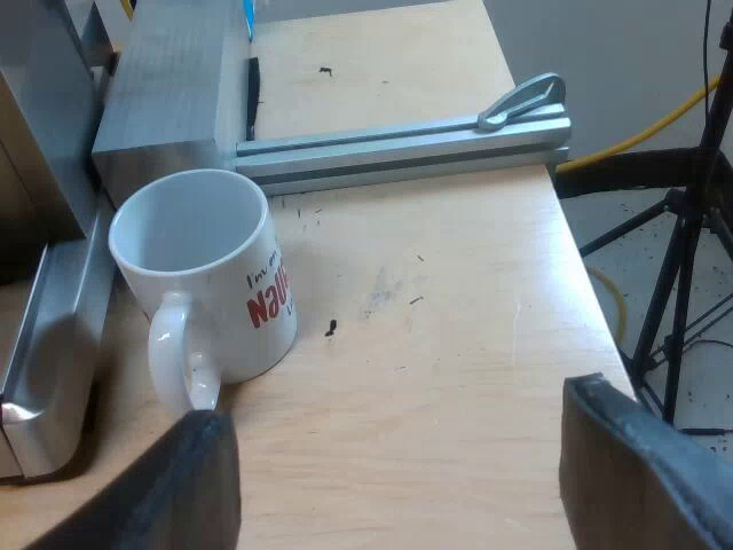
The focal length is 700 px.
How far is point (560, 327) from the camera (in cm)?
41.2
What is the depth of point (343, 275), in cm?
45.4
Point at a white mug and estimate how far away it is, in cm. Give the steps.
Location: (195, 249)
Edge pixels: (172, 174), (238, 380)
Span in the image = sqrt((238 - 172)^2 + (380 - 174)^2) = 216 px
Physical span: about 12.0 cm
Depth = focal length * physical span / span in the image = 700 * 12.0 / 216 = 38.9 cm
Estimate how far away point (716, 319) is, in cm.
136.4
